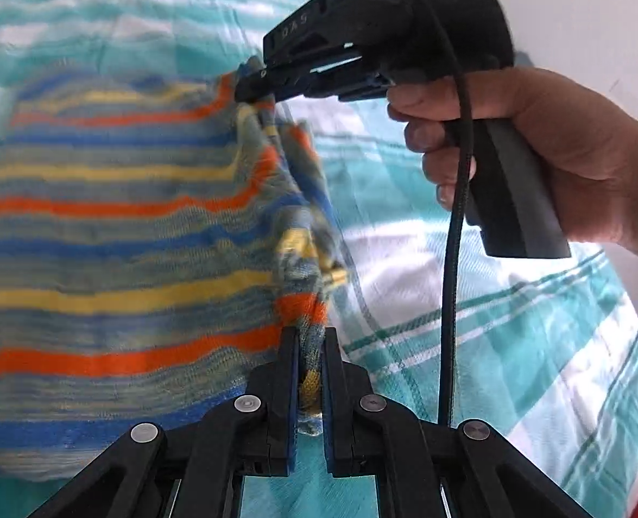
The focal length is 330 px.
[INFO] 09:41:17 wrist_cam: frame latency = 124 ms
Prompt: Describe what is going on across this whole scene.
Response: A striped piece of fabric lies on a checkered cloth, with black gripper jaws at the bottom closing around its edge. At the top right, a hand holds a black handheld device with a cable, and the tip of the device is at the upper corner of the fabric.

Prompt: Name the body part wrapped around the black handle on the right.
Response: A human hand

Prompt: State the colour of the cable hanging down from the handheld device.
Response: The cable is black.

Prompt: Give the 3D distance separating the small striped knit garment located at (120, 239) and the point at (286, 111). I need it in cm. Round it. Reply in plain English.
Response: Around 19 cm.

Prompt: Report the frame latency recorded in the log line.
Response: 124 ms

